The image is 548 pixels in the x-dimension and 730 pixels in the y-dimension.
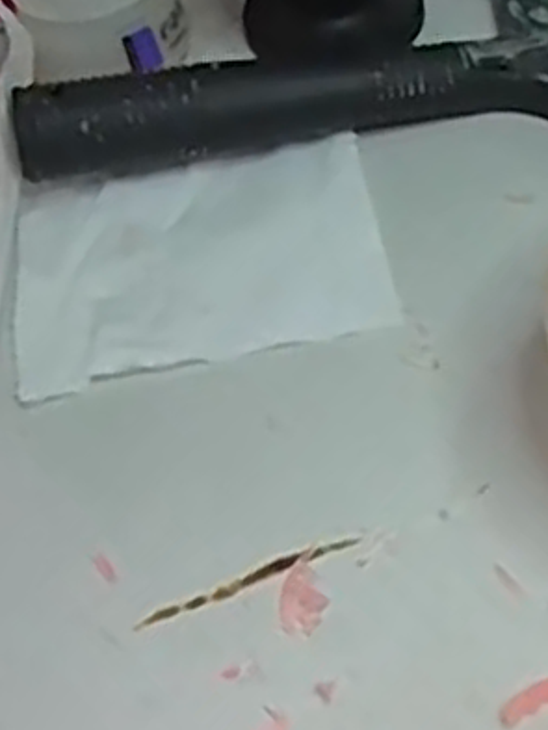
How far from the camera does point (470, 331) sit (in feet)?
0.971

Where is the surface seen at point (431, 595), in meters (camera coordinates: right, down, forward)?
(0.035, 0.052, 0.255)

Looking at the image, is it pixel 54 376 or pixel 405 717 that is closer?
pixel 405 717

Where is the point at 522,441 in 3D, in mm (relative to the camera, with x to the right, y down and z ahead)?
(61, 19, 273)

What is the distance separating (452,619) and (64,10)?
0.687 feet

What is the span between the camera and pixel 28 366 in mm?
310

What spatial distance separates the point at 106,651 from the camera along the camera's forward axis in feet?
0.856

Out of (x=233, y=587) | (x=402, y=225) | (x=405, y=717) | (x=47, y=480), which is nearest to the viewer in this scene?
(x=405, y=717)

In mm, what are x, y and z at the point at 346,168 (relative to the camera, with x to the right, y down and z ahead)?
(22, -59, 336)

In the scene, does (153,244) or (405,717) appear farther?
(153,244)

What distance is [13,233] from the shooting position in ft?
1.103

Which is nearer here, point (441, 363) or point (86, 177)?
point (441, 363)

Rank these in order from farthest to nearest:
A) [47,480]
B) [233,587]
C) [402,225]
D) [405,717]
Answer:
[402,225], [47,480], [233,587], [405,717]

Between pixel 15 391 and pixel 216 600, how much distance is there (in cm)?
8.3

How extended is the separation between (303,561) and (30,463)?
0.250ft

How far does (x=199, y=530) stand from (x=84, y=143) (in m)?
0.116

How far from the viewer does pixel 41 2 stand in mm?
336

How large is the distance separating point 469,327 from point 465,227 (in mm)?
35

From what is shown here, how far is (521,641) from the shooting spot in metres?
0.245

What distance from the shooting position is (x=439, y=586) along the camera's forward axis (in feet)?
0.838

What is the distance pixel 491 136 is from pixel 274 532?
0.142 m

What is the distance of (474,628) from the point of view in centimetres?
24.8

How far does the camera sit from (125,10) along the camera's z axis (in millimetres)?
345
